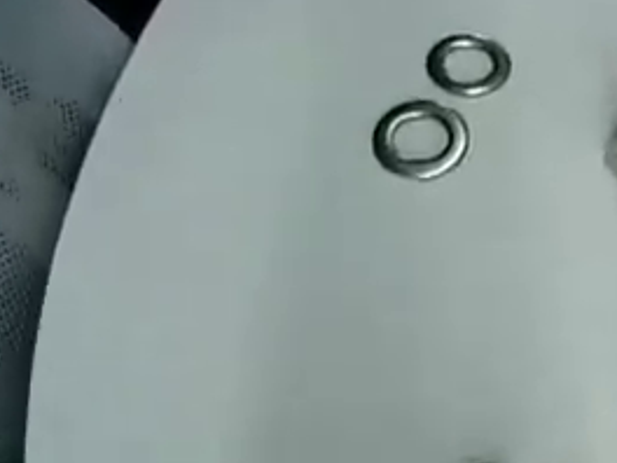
Query: What's the camera depth reading for point (583, 344)?
A: 6 centimeters
B: 14 centimeters
Result: B
Query: Does point (80, 424) appear deeper in the image than point (206, 29)?
A: No
B: Yes
Result: A
Query: Tell me how far it is between point (57, 85) and point (206, 29).
A: 1 centimeter
B: 2 centimeters
C: 9 centimeters
D: 4 centimeters
Result: C
Query: what depth is point (321, 356) at
A: 32 centimeters
B: 8 centimeters
C: 16 centimeters
D: 4 centimeters
Result: C
Query: Give me the range from the camera to point (57, 85).
A: 33 centimeters
B: 23 centimeters
Result: B
Query: Point (587, 230) to point (321, 356), how far?
A: 2 centimeters
B: 21 centimeters
C: 10 centimeters
D: 5 centimeters
Result: C
